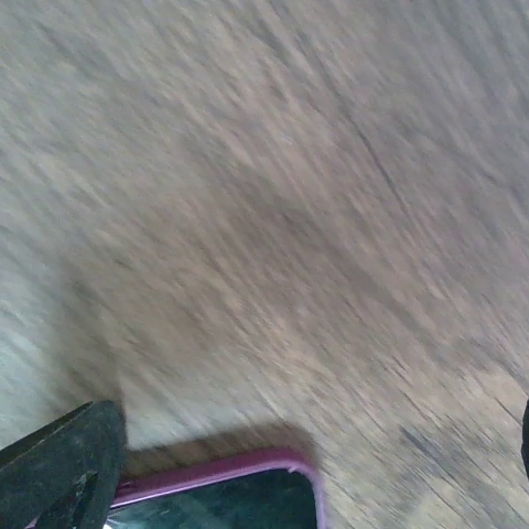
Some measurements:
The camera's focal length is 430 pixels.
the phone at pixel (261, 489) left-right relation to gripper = left
